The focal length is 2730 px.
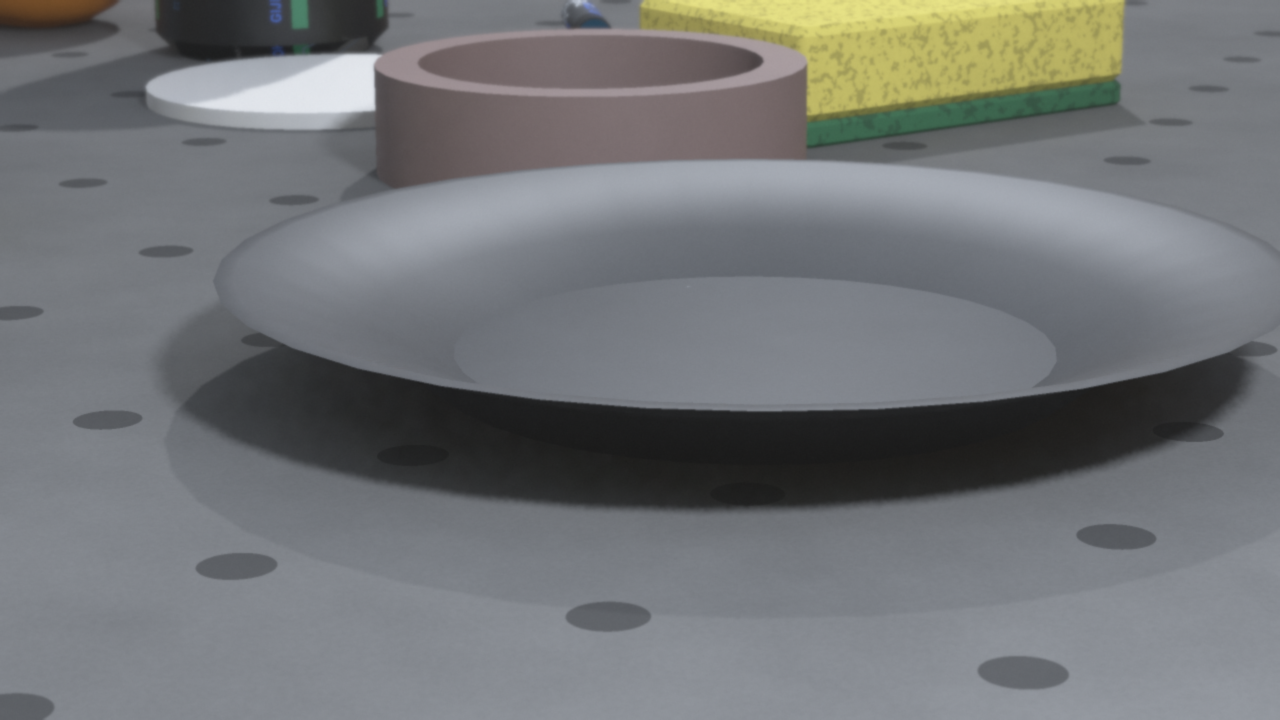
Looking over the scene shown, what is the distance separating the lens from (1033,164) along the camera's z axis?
606 millimetres

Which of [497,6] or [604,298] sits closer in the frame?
[604,298]

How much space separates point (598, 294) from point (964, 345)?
0.07 meters

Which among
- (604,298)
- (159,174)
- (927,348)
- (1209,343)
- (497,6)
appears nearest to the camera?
(1209,343)

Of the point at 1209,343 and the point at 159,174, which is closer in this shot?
the point at 1209,343

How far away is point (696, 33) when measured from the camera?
636 mm

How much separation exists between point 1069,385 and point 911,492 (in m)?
0.03

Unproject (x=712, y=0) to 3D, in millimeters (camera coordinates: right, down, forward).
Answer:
(18, -87, 662)

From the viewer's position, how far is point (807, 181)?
0.51m

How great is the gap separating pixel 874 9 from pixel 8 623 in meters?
0.36

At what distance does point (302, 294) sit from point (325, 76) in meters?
0.28

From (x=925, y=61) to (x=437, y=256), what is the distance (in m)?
0.20

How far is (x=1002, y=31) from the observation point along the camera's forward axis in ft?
2.13

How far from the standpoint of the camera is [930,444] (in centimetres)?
39.3

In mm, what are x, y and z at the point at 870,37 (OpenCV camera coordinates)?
(53, -74, 627)

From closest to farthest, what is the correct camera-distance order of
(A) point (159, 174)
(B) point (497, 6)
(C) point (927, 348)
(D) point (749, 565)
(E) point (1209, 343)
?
(D) point (749, 565)
(E) point (1209, 343)
(C) point (927, 348)
(A) point (159, 174)
(B) point (497, 6)

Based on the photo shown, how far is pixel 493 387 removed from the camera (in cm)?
36.5

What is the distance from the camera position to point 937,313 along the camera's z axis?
0.46 meters

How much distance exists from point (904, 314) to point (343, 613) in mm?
155

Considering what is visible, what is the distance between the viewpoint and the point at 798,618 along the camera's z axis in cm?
33.1

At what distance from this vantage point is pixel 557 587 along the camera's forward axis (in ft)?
1.12

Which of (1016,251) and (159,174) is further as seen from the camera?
(159,174)

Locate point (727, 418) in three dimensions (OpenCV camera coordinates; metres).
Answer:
(0.012, 0.008, 0.368)
